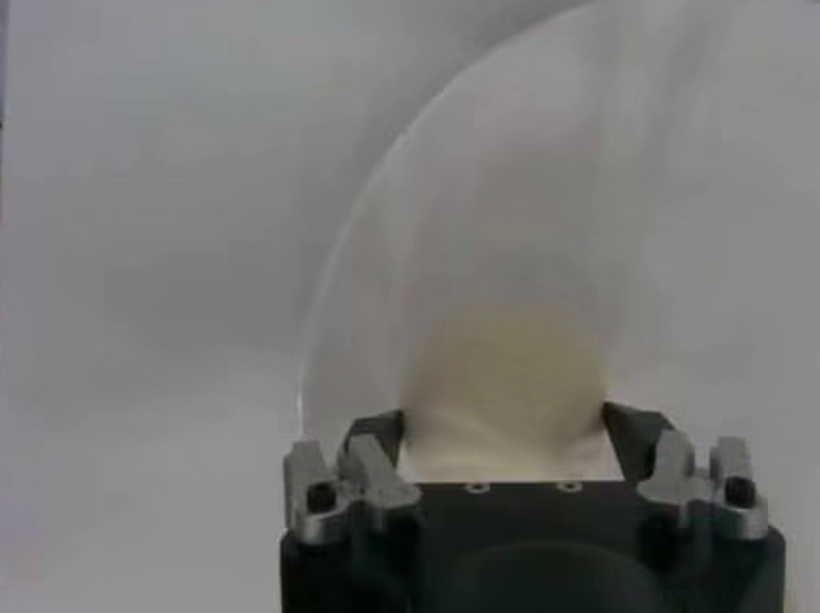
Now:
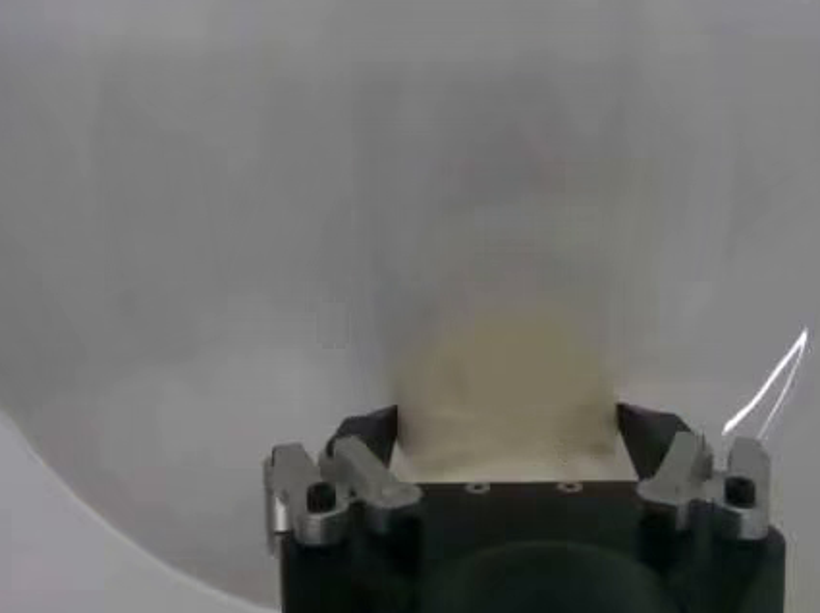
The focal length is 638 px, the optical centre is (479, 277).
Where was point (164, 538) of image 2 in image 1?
out of view
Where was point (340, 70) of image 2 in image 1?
[613, 307]
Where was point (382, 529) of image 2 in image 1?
on the gripper
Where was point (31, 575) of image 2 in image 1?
out of view
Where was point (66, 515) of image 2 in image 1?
out of view
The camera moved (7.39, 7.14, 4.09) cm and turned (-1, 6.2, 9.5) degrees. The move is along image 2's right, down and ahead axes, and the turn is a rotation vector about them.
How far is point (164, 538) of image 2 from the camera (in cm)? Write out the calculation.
In image 1: out of view, so can't triangulate
Depth by eye ≈ 20.0 cm
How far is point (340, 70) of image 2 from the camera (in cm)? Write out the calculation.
In image 1: (613, 307)
Lens distortion: small
Corrected for the turn = (613, 307) rotated by (1, -6.2, -9.5) degrees = (545, 279)
Disparity in y = 279 - 70 = 209 px
Pixels from centre = 279 - 277 = 2 px
Depth = (focal length * move down - pixels from centre * move ahead) / disparity = (638 * 7.14 - 2 * 4.09) / 209 = (4555.32 - 8.18) / 209 = 4547.14 / 209 = 21.8 cm
